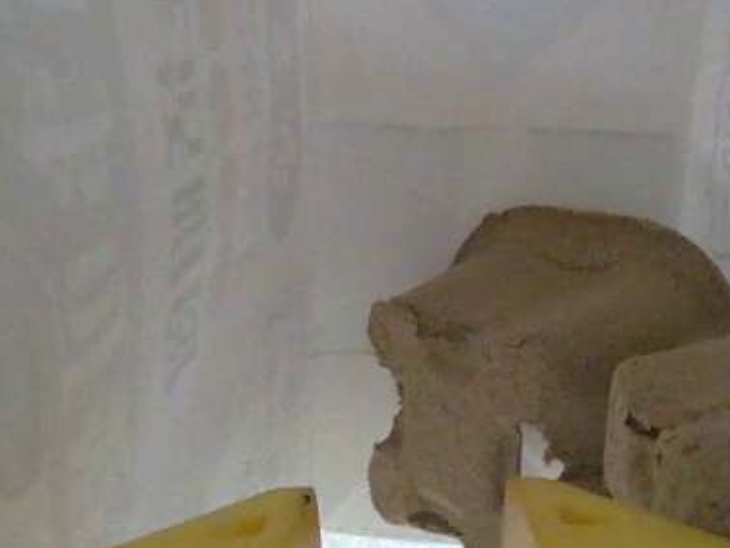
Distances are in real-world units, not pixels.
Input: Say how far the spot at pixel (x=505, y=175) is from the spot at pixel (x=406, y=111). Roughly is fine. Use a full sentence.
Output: The straight-line distance between the spot at pixel (x=505, y=175) and the spot at pixel (x=406, y=111) is 0.03 metres.
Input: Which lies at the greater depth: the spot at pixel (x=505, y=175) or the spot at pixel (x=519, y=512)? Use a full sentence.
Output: Comparing how far the spot at pixel (x=505, y=175) and the spot at pixel (x=519, y=512) are from the camera, the farther is the spot at pixel (x=505, y=175).
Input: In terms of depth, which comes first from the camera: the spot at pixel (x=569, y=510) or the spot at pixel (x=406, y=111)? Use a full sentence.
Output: Between the spot at pixel (x=406, y=111) and the spot at pixel (x=569, y=510), the nearer to the camera turns out to be the spot at pixel (x=569, y=510).
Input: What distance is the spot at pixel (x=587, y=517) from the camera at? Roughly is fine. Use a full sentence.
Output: In this image, the depth of the spot at pixel (x=587, y=517) is roughly 0.08 metres.
